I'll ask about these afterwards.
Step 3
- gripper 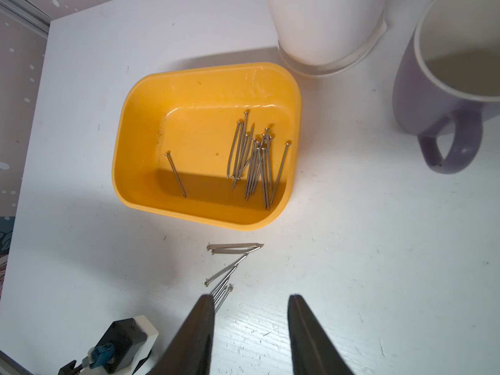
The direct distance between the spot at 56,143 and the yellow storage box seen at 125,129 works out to 285 mm.
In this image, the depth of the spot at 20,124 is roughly 502 mm.
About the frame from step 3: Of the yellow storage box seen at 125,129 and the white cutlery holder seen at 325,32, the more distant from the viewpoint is the yellow storage box.
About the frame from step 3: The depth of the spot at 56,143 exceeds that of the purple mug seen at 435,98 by 301 mm.
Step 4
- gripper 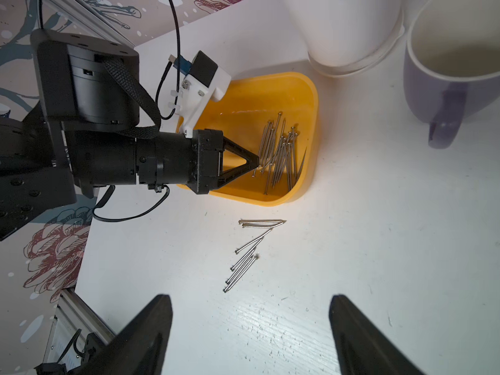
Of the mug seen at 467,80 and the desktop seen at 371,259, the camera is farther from the desktop.
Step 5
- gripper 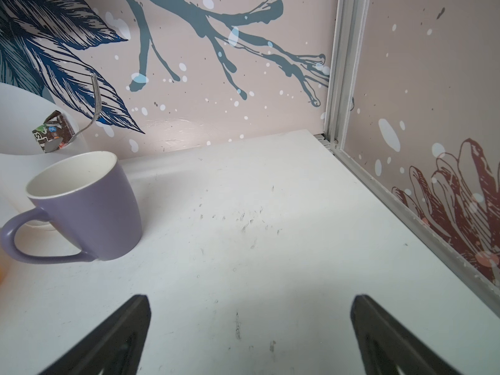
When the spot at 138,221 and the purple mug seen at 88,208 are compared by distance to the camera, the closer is the purple mug seen at 88,208.
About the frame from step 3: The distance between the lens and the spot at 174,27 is 356 mm.
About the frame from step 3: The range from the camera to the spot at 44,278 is 412 mm.
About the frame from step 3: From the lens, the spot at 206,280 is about 290 mm away.
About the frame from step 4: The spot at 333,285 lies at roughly 263 mm from the camera.
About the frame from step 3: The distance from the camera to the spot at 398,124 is 222 mm.
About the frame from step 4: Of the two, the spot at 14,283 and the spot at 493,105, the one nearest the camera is the spot at 493,105.
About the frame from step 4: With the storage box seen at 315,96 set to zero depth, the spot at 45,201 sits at -82 mm.
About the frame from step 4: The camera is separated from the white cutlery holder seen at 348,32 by 226 mm.
